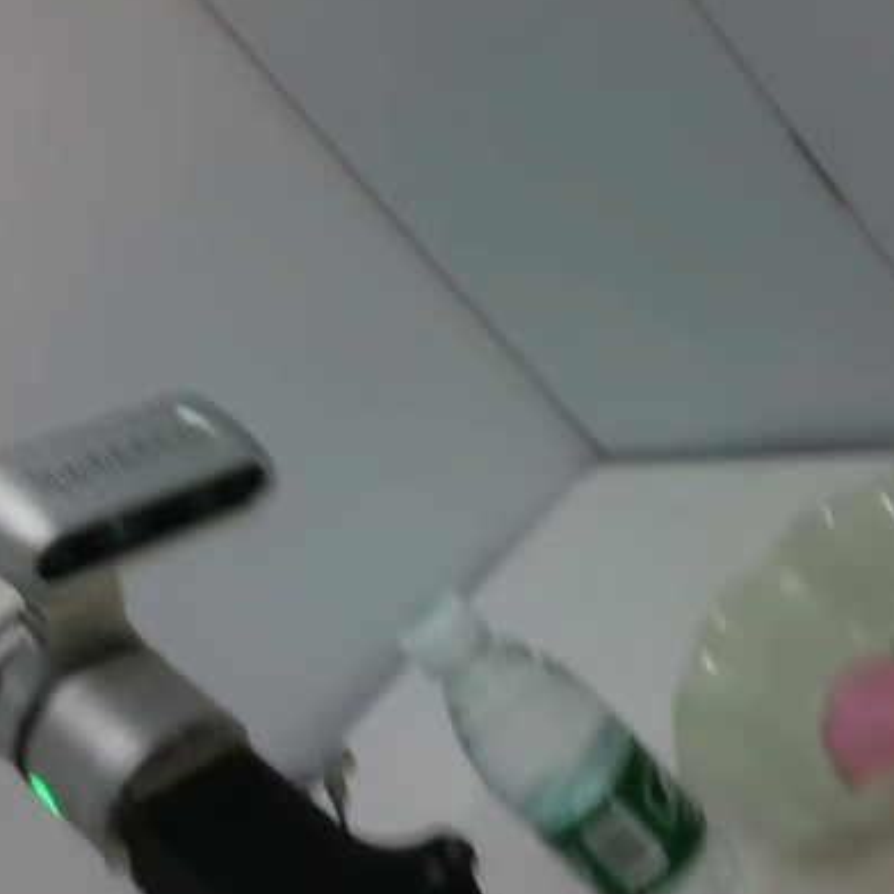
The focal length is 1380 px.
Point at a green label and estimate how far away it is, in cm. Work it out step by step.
Location: (639, 831)
Edge pixels: (588, 879), (676, 786)
Size in the image = sqrt((676 - 588)^2 + (879 - 786)^2) = 128 px
True size ≈ 5.2 cm
Depth = focal length * true size / size in the image = 1380 * 5.2 / 128 = 56.1 cm
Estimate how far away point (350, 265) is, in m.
1.01
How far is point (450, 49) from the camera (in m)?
0.80
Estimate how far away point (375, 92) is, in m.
0.90
